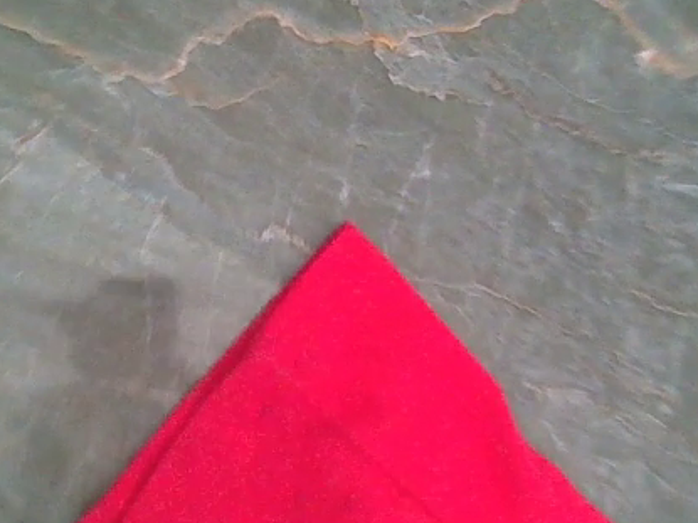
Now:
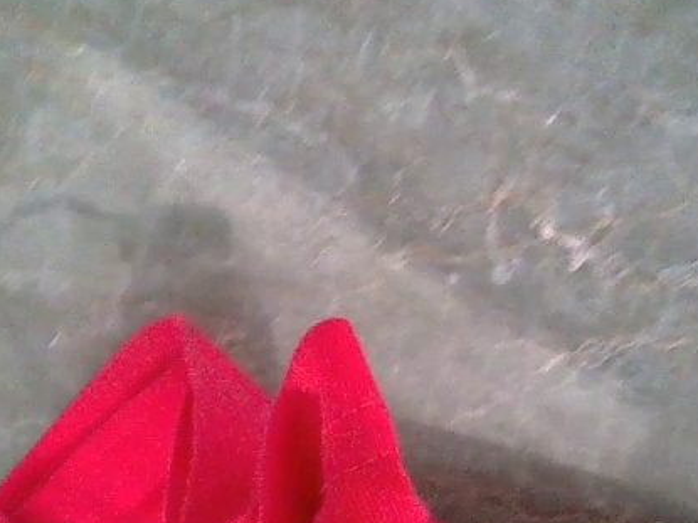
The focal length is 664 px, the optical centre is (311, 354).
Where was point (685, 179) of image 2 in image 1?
[565, 443]
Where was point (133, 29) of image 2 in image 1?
[51, 328]
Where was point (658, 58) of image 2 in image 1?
[538, 339]
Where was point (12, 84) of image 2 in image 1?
out of view
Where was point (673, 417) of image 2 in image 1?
out of view
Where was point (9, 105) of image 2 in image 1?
out of view
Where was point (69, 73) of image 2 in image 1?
out of view
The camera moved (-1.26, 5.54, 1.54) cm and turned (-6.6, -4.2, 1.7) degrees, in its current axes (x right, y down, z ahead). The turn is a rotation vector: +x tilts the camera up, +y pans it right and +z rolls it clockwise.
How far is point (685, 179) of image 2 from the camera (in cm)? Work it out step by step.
Same point in image 1: (565, 443)
Lens distortion: small
Without the rotation = (565, 443) rotated by (6.6, 4.2, -1.7) degrees = (622, 359)
Parallax in y = 359 - 179 = 180 px
Pixels from centre = 359 - 354 = 5 px
Depth = (focal length * move down - pixels from centre * move ahead) / parallax = (664 * 5.54 - 5 * 1.54) / 180 = (3678.56 - 7.7) / 180 = 3670.86 / 180 = 20.4 cm
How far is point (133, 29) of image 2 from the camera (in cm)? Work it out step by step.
Same point in image 1: (51, 328)
Lens distortion: small
Without the rotation = (51, 328) rotated by (6.6, 4.2, -1.7) degrees = (102, 259)
Parallax in y = 259 - 29 = 230 px
Pixels from centre = 259 - 354 = -95 px
Depth = (focal length * move down - pixels from centre * move ahead) / parallax = (664 * 5.54 - (-95) * 1.54) / 230 = (3678.56 - (-146.3)) / 230 = 3824.86 / 230 = 16.6 cm
